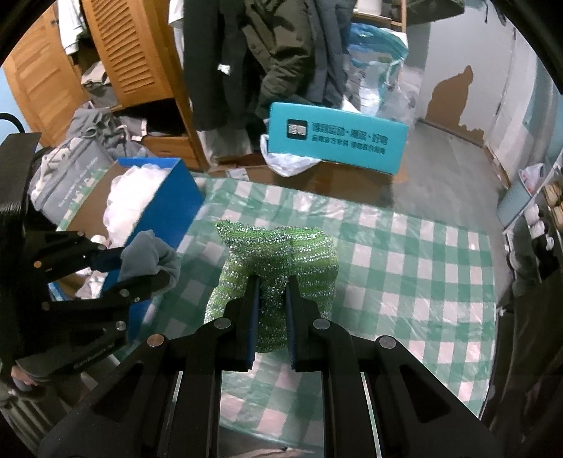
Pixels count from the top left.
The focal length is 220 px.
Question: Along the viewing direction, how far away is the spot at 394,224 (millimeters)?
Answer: The spot at 394,224 sits about 333 millimeters away.

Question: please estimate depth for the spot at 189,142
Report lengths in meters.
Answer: Close to 0.84 meters.

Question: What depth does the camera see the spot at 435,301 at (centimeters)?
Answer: Roughly 26 centimeters.

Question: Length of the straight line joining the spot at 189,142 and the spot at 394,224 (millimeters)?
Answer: They're about 850 millimeters apart.

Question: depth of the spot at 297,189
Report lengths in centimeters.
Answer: Maybe 66 centimeters.

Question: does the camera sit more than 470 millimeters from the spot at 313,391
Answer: no

